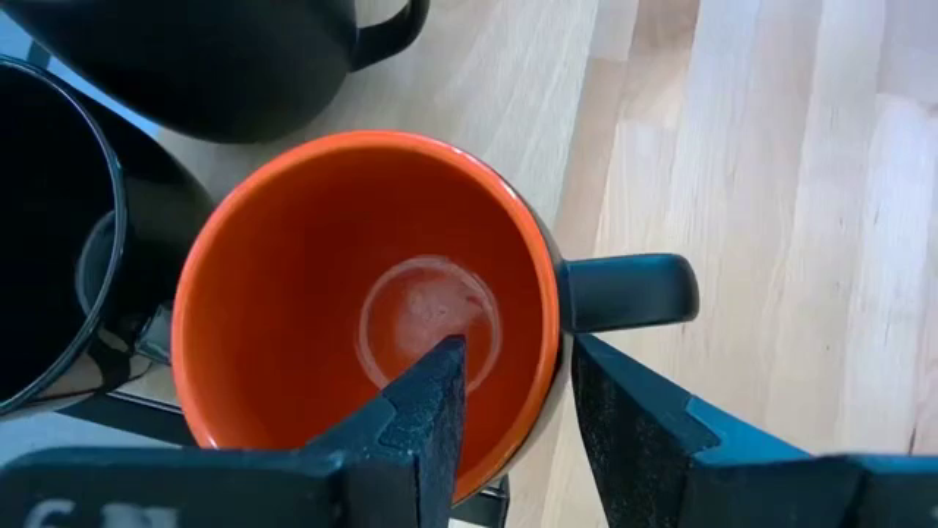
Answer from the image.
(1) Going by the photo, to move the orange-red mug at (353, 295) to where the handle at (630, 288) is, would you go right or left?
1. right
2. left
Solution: 1
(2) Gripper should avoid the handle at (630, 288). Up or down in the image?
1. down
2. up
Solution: 1
